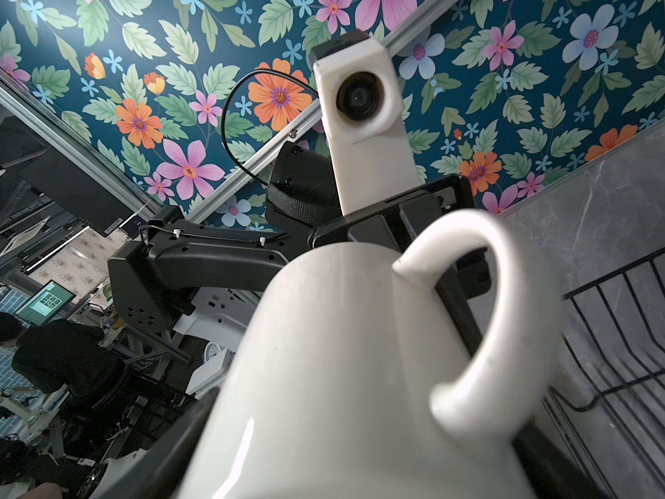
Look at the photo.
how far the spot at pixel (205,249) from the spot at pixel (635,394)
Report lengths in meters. 0.478 meters
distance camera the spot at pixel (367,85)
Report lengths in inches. 4.8 inches
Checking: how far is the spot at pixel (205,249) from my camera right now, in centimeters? 29.1 centimeters
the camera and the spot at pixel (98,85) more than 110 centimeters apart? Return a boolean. false
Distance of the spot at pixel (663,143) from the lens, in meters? 0.444 meters
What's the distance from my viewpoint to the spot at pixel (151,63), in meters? 0.536 meters
